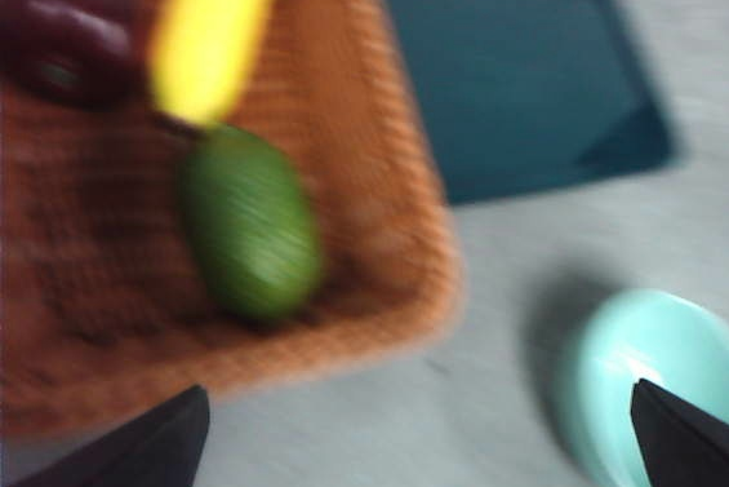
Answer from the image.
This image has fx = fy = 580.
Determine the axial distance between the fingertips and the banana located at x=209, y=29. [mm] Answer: 185 millimeters
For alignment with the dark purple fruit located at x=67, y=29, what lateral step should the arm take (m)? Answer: left by 0.139 meters
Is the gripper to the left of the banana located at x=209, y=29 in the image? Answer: no
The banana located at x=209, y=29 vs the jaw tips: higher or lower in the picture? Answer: higher
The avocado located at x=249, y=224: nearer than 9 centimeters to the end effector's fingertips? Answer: no
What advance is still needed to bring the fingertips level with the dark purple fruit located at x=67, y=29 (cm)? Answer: 14.0 centimeters
